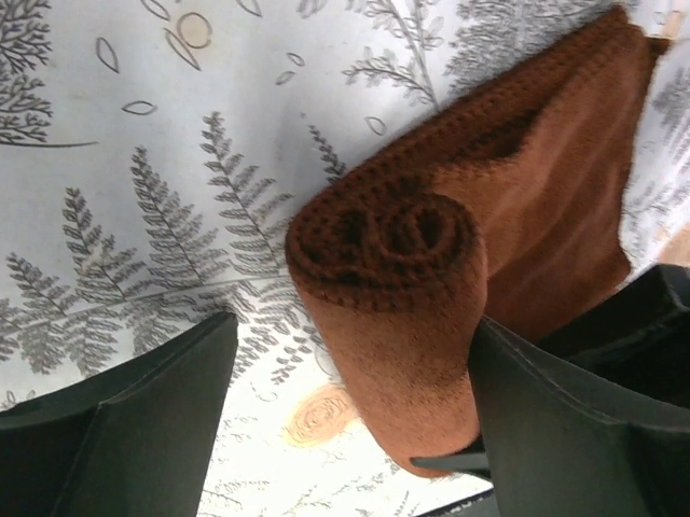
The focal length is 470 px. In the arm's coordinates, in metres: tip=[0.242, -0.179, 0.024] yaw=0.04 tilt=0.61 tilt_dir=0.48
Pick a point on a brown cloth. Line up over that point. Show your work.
Brown cloth: at (461, 239)
Going straight down, the gripper lands at: (349, 323)
Gap right in the image ≈ 0.028 m
Gap up in the image ≈ 0.031 m
Image right, in the arm's axes = (cos(yaw), sin(yaw)) = (cos(0.04), sin(0.04)) = (0.999, 0.040)
Image up, in the arm's axes = (-sin(yaw), cos(yaw)) = (-0.040, 0.999)
Move = gap right × image right + gap up × image up = 0.028 × (0.999, 0.040) + 0.031 × (-0.040, 0.999) = (0.027, 0.032) m
New position = tip + move = (0.242, -0.179) + (0.027, 0.032) = (0.269, -0.147) m
Length of the move = √(0.027² + 0.032²) = 0.042 m
Lined up already (within 0.02 m)? 0.042 ≥ 0.02, so no
